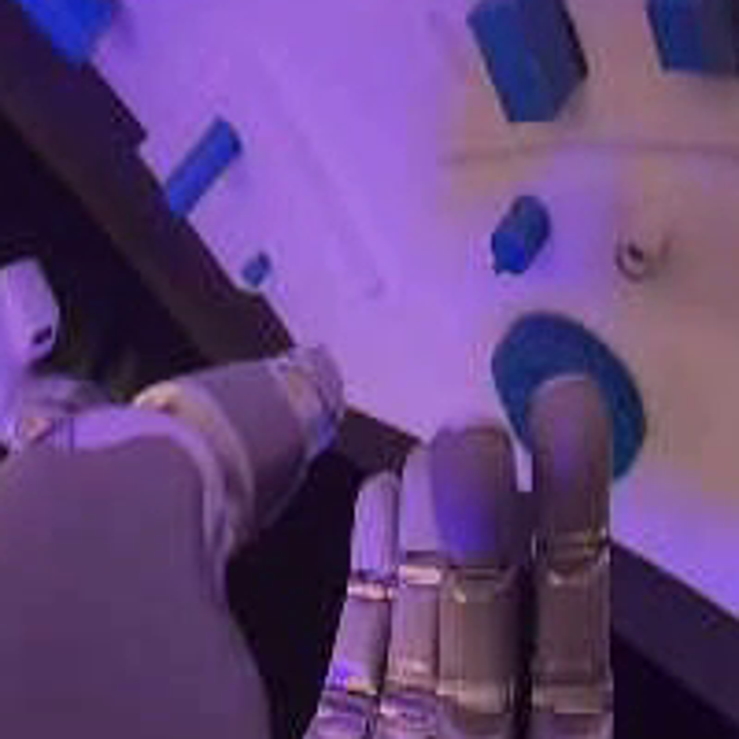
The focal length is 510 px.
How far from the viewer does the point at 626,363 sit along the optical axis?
162 mm

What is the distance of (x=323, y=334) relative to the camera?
0.329 meters

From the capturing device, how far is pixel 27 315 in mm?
287

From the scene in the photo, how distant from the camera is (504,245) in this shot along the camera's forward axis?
150mm

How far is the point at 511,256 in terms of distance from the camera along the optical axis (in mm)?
150

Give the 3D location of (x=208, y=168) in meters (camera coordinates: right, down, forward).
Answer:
(-0.065, -0.072, 0.209)

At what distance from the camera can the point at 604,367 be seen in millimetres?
163

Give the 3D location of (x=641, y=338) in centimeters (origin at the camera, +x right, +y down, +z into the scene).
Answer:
(8.4, -1.2, 15.1)

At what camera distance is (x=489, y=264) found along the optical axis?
7.22 inches

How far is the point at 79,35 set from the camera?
0.658 ft

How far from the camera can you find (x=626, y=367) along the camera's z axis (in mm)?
162
